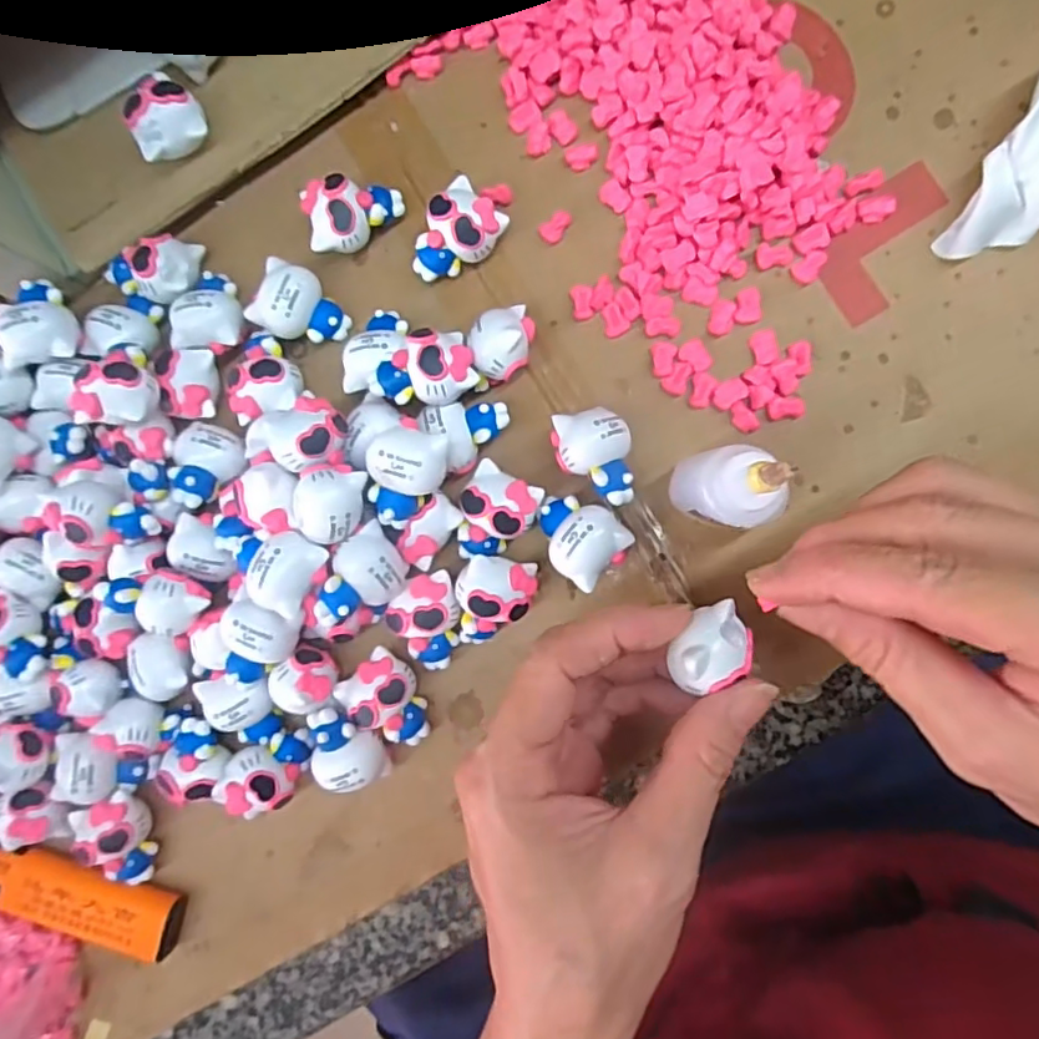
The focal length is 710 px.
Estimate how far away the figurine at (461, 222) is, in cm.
25.7
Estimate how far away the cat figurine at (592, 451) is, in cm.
24.7
